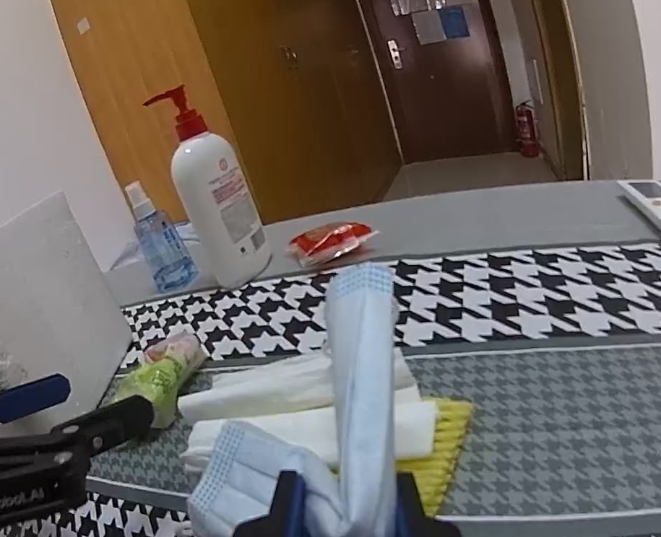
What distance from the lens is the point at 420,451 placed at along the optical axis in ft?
0.53

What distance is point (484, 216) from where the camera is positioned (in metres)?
0.40

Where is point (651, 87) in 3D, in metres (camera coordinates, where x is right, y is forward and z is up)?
(0.831, 0.890, 0.550)

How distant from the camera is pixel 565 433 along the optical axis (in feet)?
0.54

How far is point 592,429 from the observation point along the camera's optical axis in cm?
16.1

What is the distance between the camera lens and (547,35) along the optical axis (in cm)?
208.5

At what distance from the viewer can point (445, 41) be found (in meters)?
3.27

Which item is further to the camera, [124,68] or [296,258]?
[124,68]

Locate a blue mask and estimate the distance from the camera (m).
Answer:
(356, 428), 0.099 m

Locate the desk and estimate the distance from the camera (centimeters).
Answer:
[595, 413], 16.8 centimeters

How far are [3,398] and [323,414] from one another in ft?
0.60

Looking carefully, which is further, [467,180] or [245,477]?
[467,180]

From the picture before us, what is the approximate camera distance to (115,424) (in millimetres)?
167

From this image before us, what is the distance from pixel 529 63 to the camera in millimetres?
2831

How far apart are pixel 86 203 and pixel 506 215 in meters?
1.57

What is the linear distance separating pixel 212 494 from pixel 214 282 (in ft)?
1.10

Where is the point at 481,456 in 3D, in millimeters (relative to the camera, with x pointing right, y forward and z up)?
(65, 169, -78)

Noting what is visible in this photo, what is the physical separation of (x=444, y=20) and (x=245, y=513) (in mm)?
3877

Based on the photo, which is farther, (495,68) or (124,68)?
(495,68)
